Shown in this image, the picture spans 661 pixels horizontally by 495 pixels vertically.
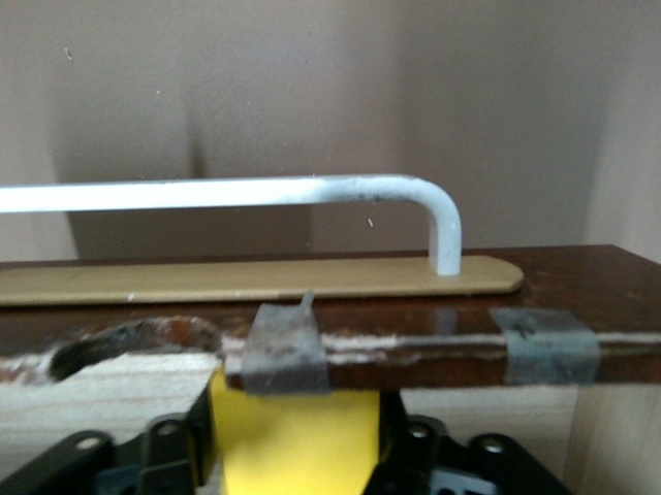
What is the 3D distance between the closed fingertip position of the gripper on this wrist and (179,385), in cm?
6.0

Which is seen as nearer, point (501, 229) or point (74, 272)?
point (74, 272)

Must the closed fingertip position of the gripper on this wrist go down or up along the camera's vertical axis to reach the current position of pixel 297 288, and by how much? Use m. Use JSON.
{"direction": "up", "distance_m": 0.048}

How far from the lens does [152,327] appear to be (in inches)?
4.34

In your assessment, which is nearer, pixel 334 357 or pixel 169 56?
pixel 334 357

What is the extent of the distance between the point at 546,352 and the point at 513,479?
0.031 metres

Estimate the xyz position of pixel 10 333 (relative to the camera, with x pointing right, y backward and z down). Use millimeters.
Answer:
(-86, -105, 23)

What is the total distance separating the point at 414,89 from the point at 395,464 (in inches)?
8.67

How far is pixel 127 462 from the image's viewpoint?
107 mm

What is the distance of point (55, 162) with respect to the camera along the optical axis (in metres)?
0.268

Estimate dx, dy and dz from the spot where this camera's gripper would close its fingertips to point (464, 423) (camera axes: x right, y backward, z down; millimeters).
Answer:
(71, -19, 21)

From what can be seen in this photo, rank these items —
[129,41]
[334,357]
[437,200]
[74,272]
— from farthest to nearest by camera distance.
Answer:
[129,41]
[74,272]
[437,200]
[334,357]

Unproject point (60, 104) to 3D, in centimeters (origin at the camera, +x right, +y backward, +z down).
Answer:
(-17.6, -25.6, -9.4)

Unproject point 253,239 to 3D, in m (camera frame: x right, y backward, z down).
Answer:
(-0.056, -0.284, -0.007)

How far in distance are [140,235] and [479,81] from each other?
0.250 m

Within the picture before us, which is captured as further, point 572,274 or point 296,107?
point 296,107

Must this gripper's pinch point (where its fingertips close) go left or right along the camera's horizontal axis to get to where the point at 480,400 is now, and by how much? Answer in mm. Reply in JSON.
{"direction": "right", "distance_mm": 77}

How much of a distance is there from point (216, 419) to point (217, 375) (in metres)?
0.015

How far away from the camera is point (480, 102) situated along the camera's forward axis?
0.827ft

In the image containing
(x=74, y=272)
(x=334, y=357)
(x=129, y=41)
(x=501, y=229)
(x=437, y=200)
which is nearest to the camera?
(x=334, y=357)

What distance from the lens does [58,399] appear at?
0.180m

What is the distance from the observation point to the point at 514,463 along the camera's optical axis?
0.098m

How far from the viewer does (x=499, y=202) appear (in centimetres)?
27.3

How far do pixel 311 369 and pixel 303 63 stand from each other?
21.0 centimetres

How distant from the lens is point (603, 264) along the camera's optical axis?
14.3cm

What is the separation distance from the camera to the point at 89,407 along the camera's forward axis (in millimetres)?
182

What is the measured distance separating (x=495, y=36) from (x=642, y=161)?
0.130 m
